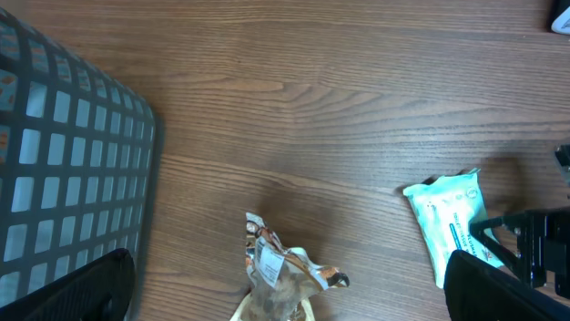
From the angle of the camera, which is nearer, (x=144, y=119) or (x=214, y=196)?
(x=144, y=119)

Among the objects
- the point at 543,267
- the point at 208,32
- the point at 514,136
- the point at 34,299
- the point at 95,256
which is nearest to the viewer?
the point at 34,299

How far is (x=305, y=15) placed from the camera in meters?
0.409

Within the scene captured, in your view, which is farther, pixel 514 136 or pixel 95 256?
pixel 514 136

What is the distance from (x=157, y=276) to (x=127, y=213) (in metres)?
0.127

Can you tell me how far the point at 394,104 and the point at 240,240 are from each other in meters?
0.271

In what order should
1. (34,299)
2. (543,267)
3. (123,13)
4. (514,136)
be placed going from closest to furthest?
(34,299) → (543,267) → (514,136) → (123,13)

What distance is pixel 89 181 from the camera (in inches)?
11.12

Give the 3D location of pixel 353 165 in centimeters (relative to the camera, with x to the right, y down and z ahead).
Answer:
(8.9, 0.7, 38.1)

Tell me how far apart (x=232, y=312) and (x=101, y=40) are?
460 millimetres

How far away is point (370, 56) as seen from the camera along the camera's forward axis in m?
0.387

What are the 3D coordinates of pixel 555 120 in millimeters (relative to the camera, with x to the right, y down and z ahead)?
(317, -46, 342)

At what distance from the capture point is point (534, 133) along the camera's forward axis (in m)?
0.345

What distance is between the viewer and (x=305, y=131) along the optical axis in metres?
0.396

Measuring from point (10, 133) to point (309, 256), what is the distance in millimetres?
321

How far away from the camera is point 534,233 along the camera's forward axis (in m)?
0.243

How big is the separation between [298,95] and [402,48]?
0.147 metres

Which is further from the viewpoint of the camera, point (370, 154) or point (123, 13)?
point (123, 13)

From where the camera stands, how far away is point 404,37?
1.250 ft

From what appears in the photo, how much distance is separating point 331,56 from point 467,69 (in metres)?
0.169

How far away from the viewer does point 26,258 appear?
22.9 centimetres

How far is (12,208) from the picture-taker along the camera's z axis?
215mm

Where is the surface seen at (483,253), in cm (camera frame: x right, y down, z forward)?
(21.8, 10.3, 32.2)
